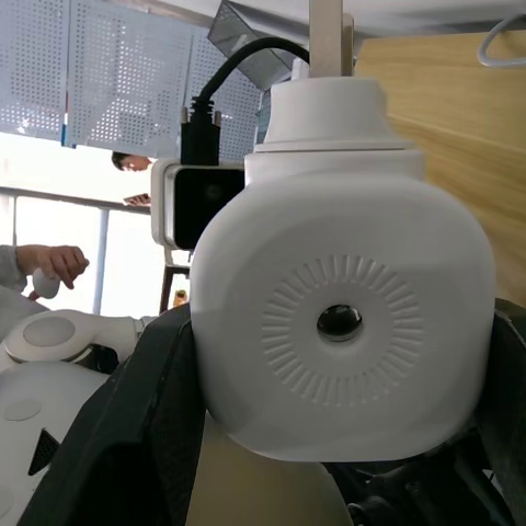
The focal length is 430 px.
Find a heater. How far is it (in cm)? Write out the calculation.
Position in the image: (340, 319)
Opposite edges: (342, 77), (342, 460)
Size in the image = 460 − 77 = 383 px
True size ≈ 7.3 cm
Distance = focal length × true size / size in the image = 430 × 7.3 / 383 = 8.2 cm
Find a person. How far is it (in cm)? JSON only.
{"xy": [13, 279], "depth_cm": 95.5}
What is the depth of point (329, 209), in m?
0.072
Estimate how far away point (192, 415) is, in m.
0.078
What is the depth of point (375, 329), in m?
0.079
